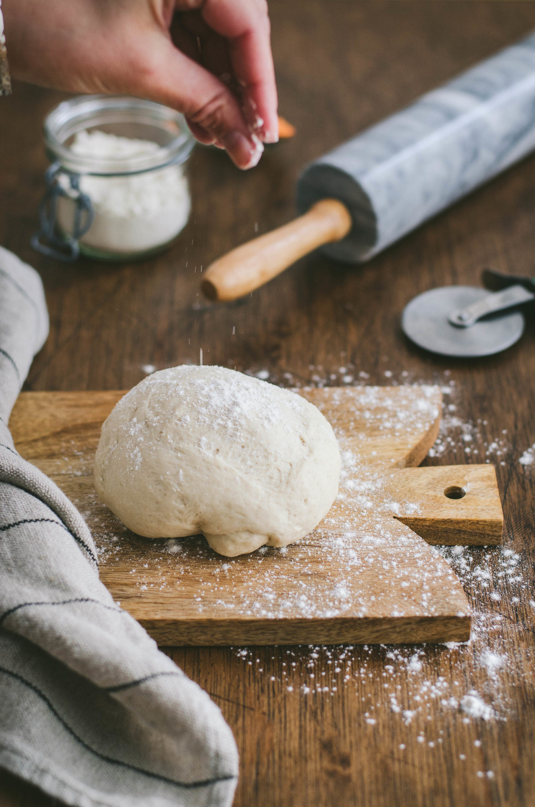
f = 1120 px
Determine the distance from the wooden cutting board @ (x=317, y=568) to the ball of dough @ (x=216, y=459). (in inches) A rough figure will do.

I'd say 3 in.

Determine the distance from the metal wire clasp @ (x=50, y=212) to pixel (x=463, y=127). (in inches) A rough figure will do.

I'd say 12 in.

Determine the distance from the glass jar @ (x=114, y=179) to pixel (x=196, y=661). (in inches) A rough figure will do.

I'd say 14 in.

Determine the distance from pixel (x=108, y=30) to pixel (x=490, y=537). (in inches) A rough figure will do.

I'd say 15 in.

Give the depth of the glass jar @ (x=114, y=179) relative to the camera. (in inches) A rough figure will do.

I'd estimate 31 in.

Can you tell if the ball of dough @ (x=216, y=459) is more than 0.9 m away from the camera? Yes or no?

No

